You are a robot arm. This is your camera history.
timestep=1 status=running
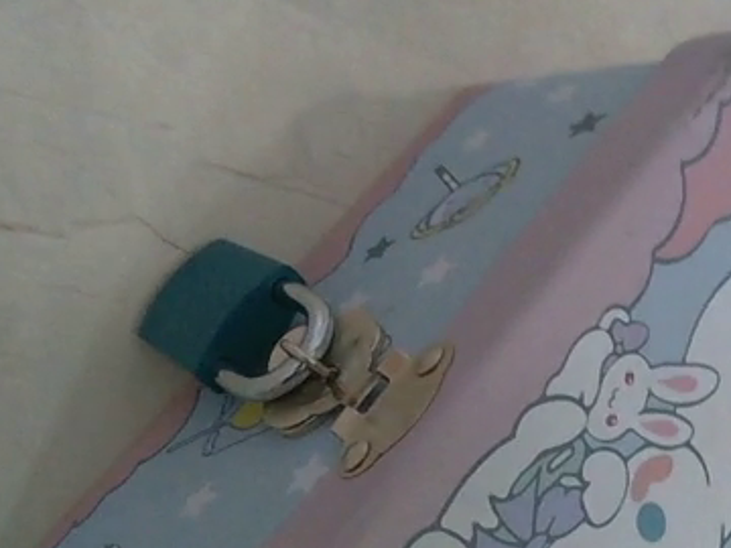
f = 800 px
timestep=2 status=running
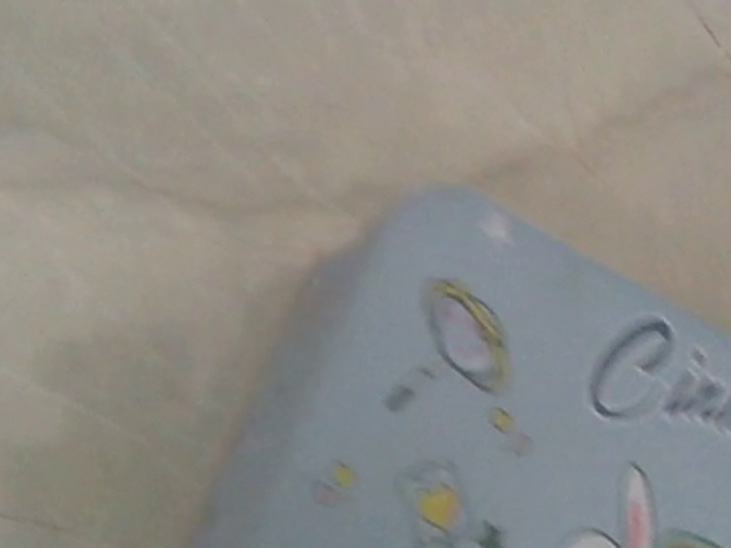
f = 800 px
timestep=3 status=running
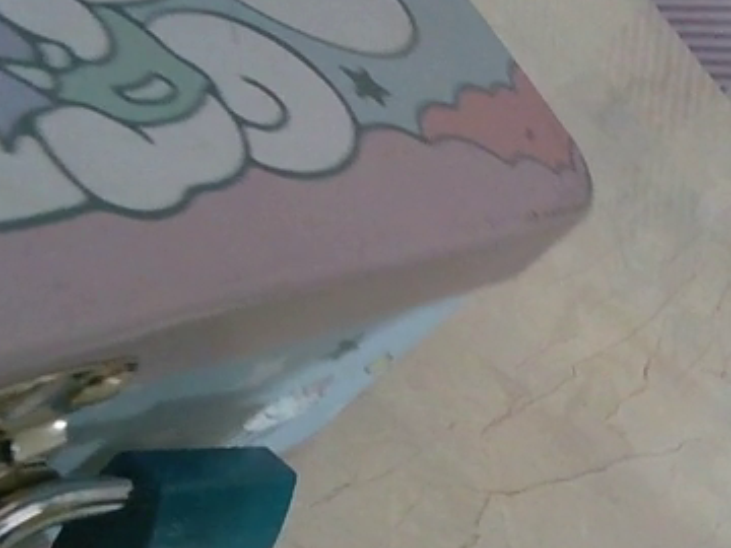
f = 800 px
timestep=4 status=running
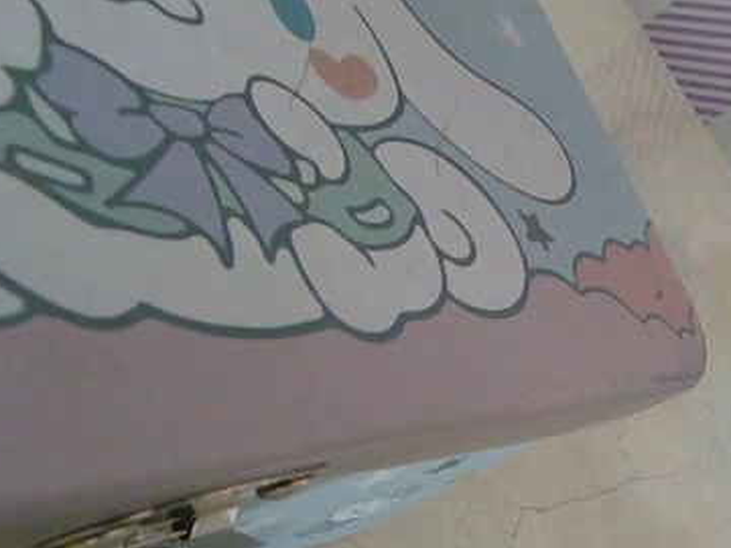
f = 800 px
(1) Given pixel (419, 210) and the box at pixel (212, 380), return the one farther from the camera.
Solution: pixel (419, 210)
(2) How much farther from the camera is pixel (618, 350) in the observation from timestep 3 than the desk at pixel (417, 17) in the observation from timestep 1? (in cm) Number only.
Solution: 6.7
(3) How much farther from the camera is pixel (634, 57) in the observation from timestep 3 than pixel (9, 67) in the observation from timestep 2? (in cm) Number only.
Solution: 22.4
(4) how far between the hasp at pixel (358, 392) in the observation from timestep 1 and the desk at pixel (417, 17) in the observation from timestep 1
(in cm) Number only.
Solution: 9.5
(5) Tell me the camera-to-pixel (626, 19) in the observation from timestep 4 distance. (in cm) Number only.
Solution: 51.8
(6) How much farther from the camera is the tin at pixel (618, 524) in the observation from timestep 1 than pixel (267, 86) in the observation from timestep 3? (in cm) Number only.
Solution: 3.2
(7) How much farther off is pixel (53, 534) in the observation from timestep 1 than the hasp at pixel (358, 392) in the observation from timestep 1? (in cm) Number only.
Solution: 3.4
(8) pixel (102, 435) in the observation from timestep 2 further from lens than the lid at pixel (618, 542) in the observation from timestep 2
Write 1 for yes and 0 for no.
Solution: 1
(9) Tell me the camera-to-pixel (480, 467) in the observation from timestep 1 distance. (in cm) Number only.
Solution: 10.2
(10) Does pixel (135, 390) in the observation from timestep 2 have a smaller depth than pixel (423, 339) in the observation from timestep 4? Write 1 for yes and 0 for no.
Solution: 0
